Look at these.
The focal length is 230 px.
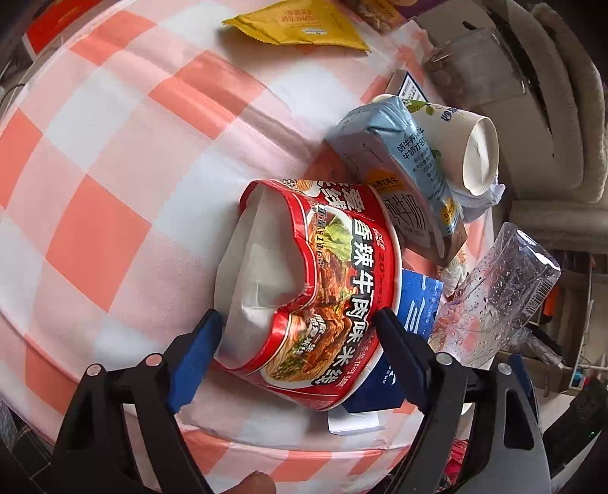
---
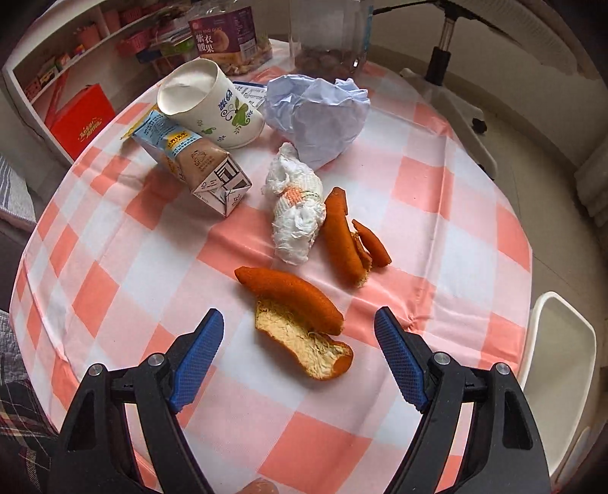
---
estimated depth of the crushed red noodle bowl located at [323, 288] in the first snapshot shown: 8.6 centimetres
